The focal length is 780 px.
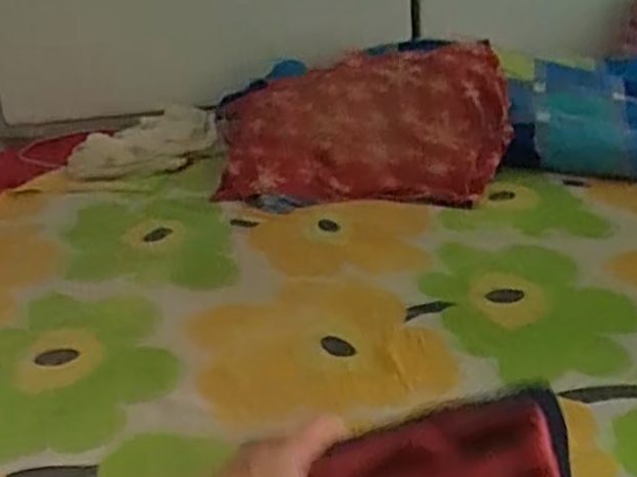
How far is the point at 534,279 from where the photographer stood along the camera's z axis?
3.719 ft

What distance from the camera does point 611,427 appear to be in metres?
0.865

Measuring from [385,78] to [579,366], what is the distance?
0.741 m

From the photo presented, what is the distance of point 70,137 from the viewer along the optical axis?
1.959 m

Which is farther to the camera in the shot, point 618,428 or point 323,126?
point 323,126

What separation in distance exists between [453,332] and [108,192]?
87.3cm

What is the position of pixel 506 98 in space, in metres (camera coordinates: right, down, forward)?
(0.357, -0.267, 1.481)

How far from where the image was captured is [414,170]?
4.752ft

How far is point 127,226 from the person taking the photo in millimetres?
1379

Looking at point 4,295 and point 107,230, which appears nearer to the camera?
point 4,295

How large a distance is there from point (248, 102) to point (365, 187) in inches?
11.48

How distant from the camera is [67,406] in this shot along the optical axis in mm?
1086

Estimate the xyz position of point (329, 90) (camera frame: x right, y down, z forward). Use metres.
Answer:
(0.021, -0.285, 1.501)

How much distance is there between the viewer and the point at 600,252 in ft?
3.944

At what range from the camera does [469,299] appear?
1120mm

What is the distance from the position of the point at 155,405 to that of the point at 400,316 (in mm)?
356

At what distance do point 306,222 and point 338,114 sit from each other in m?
0.229

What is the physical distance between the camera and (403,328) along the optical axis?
1081mm

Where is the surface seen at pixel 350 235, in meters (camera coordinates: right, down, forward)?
(0.056, -0.005, 1.371)

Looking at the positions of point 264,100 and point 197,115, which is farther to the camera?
point 197,115

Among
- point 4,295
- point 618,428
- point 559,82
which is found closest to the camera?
point 618,428

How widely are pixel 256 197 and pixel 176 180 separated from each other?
0.776ft

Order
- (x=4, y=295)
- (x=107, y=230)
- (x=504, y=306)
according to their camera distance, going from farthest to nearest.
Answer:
(x=107, y=230)
(x=4, y=295)
(x=504, y=306)
